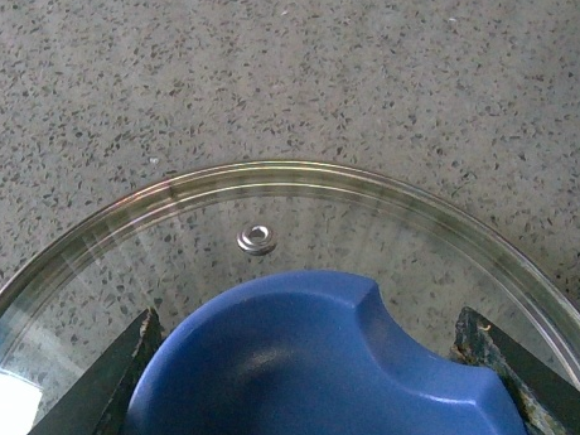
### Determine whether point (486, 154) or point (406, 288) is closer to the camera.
point (406, 288)

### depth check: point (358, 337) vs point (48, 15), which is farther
point (48, 15)

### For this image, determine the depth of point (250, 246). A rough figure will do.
161 millimetres

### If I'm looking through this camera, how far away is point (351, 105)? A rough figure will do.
199 millimetres

